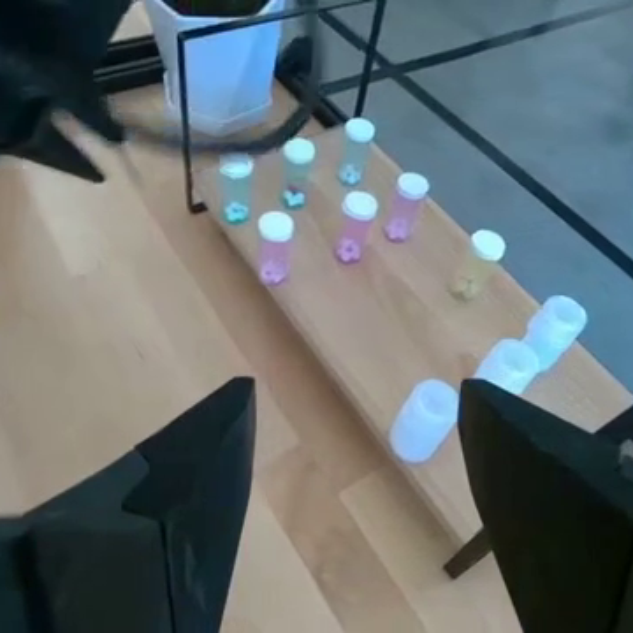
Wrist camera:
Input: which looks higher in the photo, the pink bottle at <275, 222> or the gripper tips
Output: the pink bottle at <275, 222>
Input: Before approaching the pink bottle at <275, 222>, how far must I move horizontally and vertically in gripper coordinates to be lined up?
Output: left by 3.2 cm, then down by 3.6 cm
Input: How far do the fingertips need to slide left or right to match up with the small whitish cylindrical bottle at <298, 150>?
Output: left by 1.5 cm
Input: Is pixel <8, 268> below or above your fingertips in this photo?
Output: above
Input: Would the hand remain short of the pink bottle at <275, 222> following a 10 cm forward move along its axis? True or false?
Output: true
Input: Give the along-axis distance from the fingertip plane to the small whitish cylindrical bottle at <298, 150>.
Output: approx. 40.8 cm
